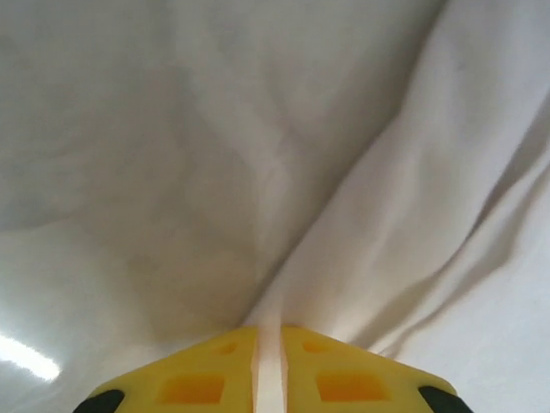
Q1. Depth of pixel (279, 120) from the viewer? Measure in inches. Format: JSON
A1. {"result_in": 2.8}

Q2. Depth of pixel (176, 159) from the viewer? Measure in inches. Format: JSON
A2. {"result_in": 2.6}

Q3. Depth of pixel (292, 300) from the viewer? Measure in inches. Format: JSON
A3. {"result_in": 3.7}

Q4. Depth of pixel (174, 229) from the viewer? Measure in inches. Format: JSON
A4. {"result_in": 2.9}

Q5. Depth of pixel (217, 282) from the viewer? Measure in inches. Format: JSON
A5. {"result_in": 3.4}

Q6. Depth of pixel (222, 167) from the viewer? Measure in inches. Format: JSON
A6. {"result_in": 2.8}

